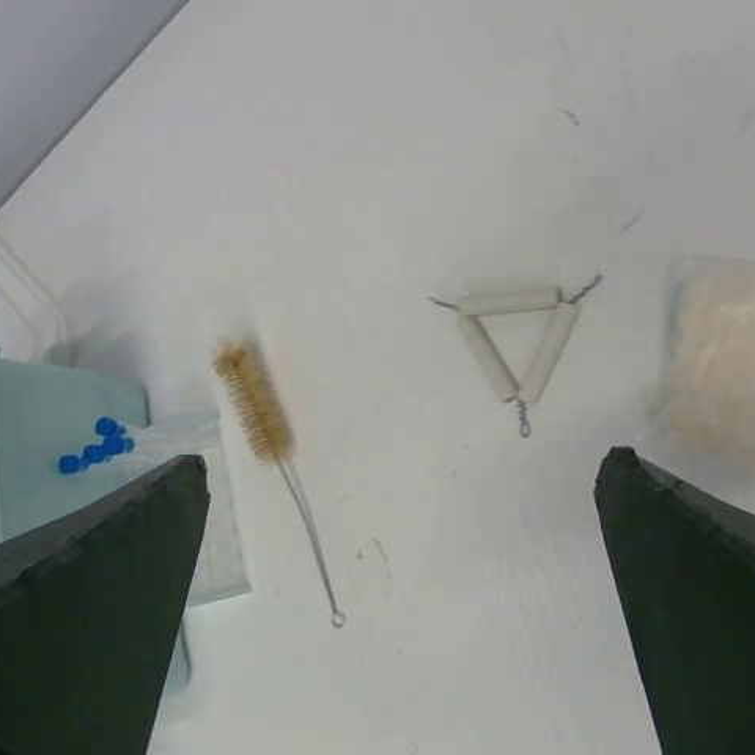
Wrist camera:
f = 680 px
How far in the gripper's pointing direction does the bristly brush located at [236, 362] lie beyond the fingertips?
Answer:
Roughly 8.9in
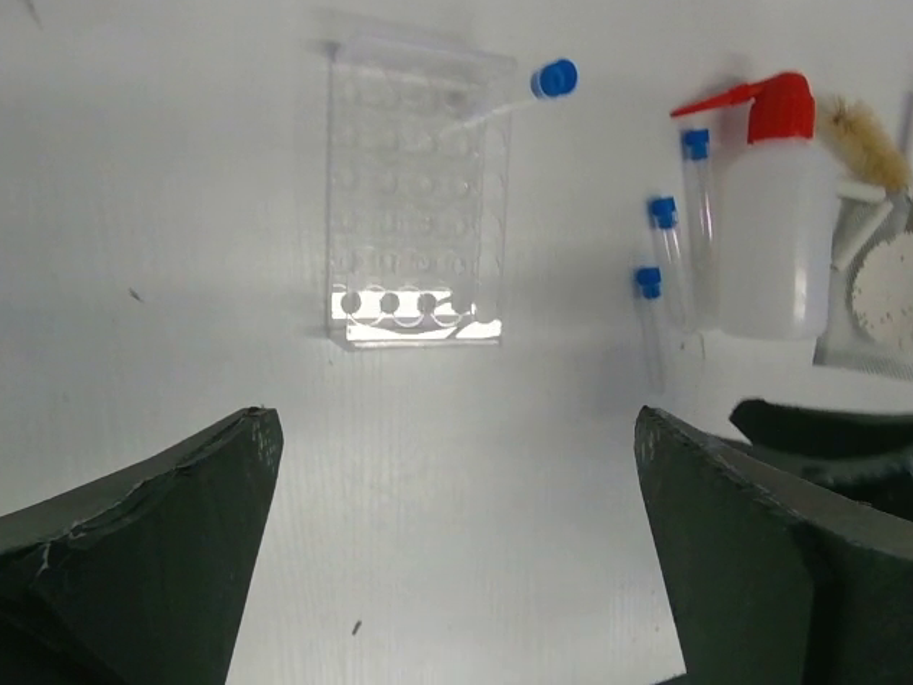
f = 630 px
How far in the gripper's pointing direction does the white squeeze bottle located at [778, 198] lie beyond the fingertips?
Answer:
Roughly 8.0in
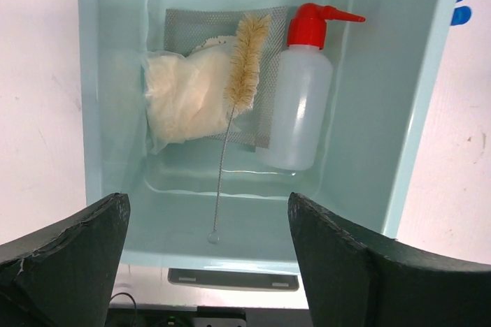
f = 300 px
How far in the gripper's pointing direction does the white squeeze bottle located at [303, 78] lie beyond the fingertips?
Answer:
Roughly 6.0in
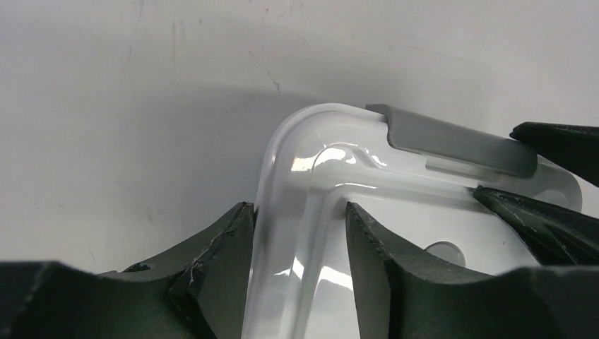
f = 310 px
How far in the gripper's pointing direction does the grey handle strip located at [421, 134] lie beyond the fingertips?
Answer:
Roughly 1.2in
